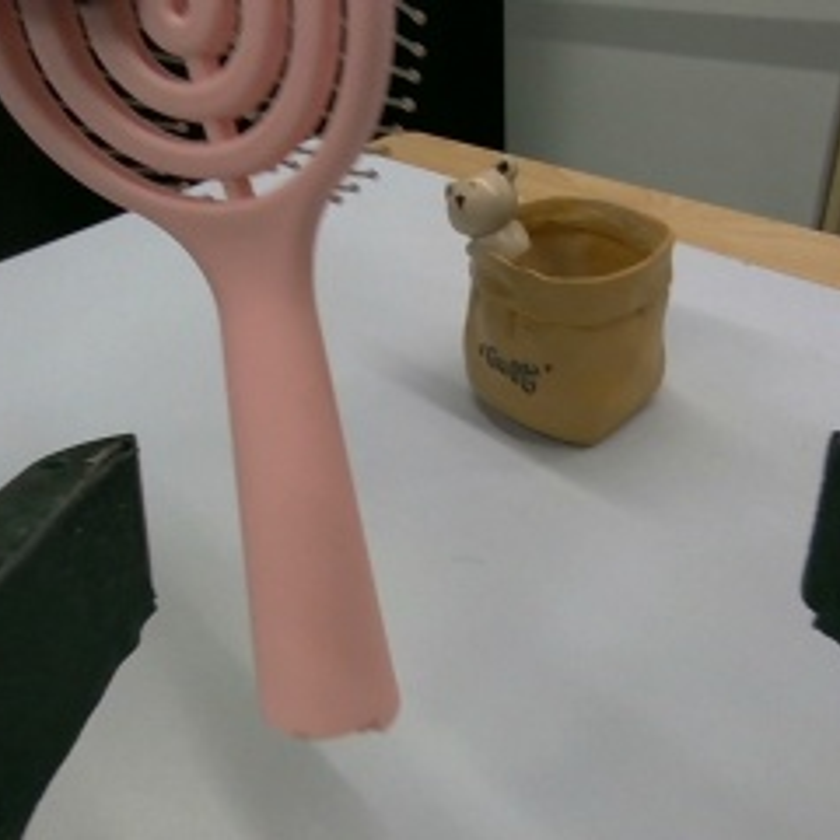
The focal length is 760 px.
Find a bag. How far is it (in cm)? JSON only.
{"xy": [565, 355], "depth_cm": 28.4}
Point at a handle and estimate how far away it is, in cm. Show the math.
Position in the image: (323, 670)
Endpoints: (254, 250), (335, 733)
Size in the image = √((335 − 254)² + (733 − 250)²) = 490 px
Physical size ≈ 9.5 cm
Distance = focal length × physical size / size in the image = 760 × 9.5 / 490 = 14.7 cm
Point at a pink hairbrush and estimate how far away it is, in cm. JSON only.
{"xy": [180, 89], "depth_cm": 12.2}
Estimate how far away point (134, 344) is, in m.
0.422
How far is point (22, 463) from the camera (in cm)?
35.0
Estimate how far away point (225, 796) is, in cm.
21.4
